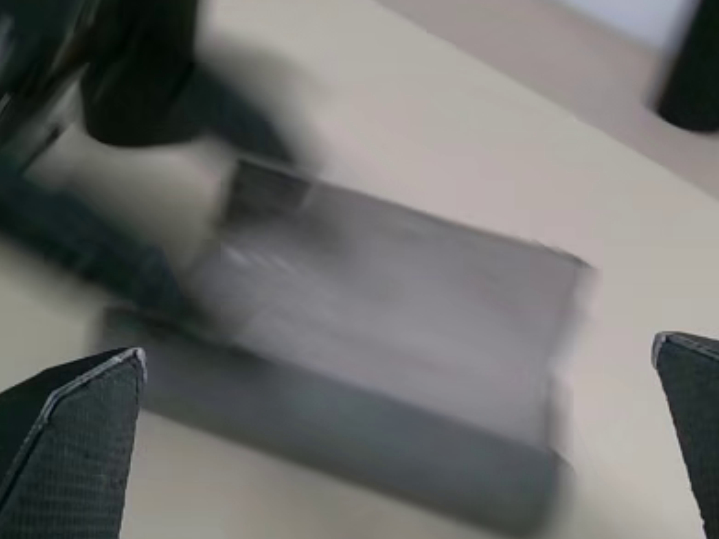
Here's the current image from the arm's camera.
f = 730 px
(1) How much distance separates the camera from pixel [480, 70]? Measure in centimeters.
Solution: The camera is 52.1 cm from pixel [480, 70].
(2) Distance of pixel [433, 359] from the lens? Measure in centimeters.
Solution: Its depth is about 26.6 cm.
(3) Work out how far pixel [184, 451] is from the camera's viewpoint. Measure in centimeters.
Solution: I'd say 21.8 cm.
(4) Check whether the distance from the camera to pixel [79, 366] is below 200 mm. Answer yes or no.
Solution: yes
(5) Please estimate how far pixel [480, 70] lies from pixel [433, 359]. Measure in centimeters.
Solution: Just about 31.2 cm.
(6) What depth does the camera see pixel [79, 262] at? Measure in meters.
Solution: Approximately 0.167 m.
